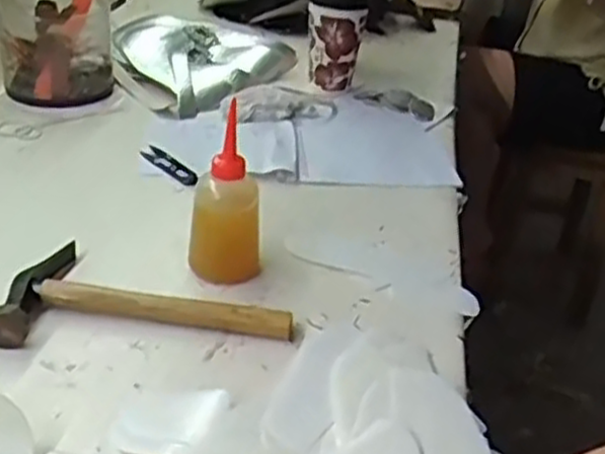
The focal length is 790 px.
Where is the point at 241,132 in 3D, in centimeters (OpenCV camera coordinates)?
(-7.7, -11.9, 100.1)

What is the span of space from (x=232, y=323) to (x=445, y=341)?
182 millimetres

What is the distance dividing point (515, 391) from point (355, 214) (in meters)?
0.923

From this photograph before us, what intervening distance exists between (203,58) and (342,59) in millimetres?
210

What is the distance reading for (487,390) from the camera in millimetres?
1603

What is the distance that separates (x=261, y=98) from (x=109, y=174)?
0.221 metres

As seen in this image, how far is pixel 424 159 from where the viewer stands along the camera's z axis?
0.945 metres

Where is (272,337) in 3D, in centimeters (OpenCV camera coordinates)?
(-2.5, 9.3, 66.3)

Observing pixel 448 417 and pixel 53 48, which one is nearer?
pixel 448 417

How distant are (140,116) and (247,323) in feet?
1.414

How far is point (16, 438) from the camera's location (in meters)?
0.530

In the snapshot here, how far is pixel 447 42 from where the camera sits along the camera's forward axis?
52.58 inches

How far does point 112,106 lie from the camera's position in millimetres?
1010

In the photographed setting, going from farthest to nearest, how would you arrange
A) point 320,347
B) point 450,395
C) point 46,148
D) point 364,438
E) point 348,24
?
point 348,24, point 46,148, point 320,347, point 450,395, point 364,438

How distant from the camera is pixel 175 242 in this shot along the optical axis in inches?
31.36

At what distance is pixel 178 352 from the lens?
0.642 m

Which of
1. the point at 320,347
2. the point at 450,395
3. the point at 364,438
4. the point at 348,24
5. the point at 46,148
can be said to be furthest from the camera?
the point at 348,24

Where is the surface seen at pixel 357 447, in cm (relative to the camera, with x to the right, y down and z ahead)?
(3.7, 14.8, 53.4)

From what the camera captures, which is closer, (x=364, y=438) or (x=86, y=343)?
(x=364, y=438)

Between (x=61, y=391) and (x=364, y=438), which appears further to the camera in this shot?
(x=61, y=391)

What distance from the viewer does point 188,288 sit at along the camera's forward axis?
2.377 feet

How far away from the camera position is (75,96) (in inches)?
40.94
